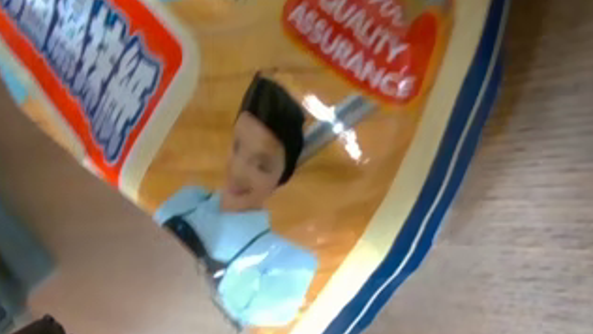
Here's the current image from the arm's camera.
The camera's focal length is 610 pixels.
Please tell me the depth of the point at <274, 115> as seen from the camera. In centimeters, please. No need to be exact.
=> ~10 centimeters.
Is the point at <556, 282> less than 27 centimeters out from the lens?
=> Yes.
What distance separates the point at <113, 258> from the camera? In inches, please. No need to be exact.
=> ~16 inches.
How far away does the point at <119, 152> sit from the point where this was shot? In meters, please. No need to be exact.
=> ~0.15 meters.
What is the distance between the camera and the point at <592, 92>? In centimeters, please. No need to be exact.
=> ~11 centimeters.
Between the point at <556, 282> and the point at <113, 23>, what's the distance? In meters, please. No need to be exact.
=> ~0.12 meters.
